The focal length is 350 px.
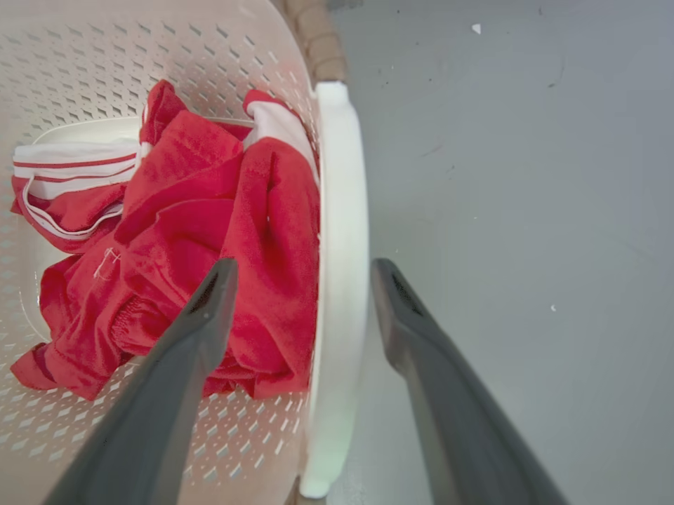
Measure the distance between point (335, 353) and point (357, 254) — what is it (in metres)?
0.033

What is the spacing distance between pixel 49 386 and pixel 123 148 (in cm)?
19.8

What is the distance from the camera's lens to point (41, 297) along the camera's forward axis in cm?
25.4

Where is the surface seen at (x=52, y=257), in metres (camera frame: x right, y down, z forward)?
(-0.257, 0.004, 0.284)

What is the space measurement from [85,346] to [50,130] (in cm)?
19.0

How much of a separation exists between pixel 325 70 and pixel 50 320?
0.925ft

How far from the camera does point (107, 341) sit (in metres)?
0.233

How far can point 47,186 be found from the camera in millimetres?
269

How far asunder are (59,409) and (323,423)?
0.760 ft

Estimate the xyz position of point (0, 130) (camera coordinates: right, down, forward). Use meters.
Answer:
(-0.272, -0.100, 0.245)

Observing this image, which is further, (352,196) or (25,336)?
(25,336)

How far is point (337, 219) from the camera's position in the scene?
0.379 ft

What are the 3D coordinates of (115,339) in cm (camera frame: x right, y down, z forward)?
(-15.6, 6.1, 22.8)

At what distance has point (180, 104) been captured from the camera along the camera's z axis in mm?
218

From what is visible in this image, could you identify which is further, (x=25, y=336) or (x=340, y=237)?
(x=25, y=336)

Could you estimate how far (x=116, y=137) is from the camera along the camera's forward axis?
0.273 metres

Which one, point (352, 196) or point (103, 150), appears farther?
point (103, 150)

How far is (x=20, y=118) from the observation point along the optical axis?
248 millimetres

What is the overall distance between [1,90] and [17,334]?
19.7 cm

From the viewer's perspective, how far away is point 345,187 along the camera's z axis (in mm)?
119

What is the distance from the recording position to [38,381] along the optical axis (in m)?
0.240
